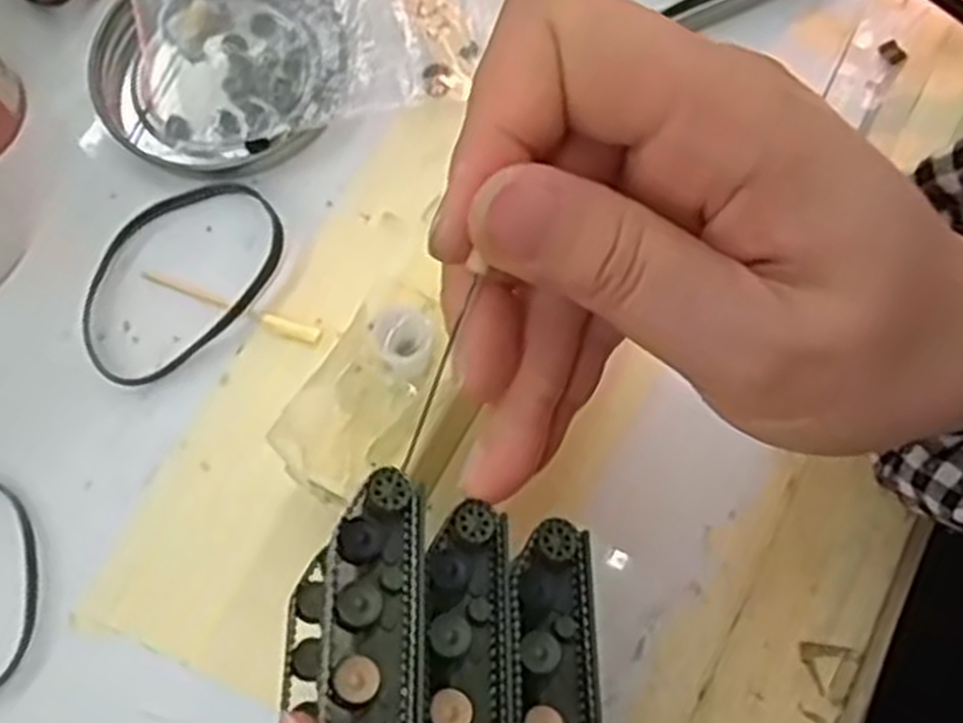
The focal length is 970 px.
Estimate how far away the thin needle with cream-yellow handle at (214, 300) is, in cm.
28.7
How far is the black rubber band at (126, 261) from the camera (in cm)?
29.0
